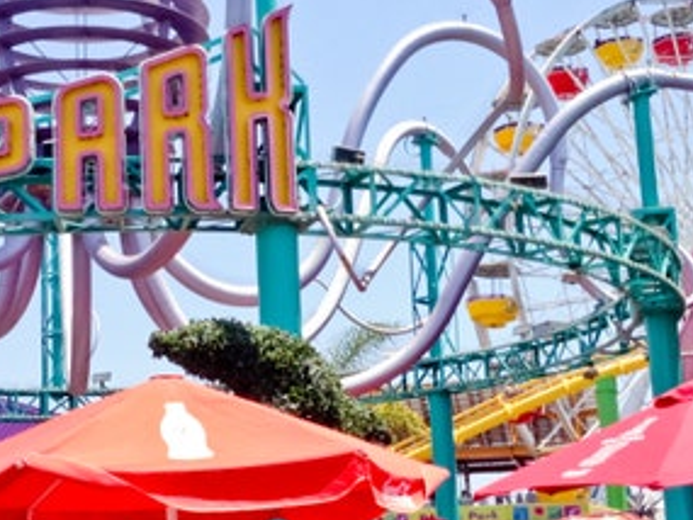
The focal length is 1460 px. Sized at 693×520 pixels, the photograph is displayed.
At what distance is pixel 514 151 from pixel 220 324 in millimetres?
10116

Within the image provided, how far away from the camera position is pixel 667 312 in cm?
2139

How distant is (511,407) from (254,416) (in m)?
39.3

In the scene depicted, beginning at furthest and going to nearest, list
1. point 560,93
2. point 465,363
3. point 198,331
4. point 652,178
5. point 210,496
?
point 560,93 → point 465,363 → point 652,178 → point 198,331 → point 210,496

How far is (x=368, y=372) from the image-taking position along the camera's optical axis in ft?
79.6

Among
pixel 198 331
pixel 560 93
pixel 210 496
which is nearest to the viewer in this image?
pixel 210 496

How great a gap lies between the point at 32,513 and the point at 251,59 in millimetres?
8744

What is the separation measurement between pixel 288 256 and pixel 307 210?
643mm

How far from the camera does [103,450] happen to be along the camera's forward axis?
7093mm

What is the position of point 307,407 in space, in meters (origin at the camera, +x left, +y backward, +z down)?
(0.38, -14.11, 1.42)

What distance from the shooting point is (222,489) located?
6.94m

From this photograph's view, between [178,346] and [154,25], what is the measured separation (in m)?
12.3

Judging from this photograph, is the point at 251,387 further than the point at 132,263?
No

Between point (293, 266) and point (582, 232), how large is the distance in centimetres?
546

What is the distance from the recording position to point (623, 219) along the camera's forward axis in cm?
2026

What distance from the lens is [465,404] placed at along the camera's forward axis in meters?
72.2

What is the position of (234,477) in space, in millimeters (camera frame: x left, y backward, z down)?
(537, -6982, 1047)

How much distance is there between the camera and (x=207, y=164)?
52.5ft

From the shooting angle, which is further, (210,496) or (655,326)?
(655,326)

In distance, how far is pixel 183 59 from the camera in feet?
52.8

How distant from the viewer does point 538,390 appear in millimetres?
48881

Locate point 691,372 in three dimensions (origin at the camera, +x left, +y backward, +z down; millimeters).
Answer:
(-6641, -28672, 2187)
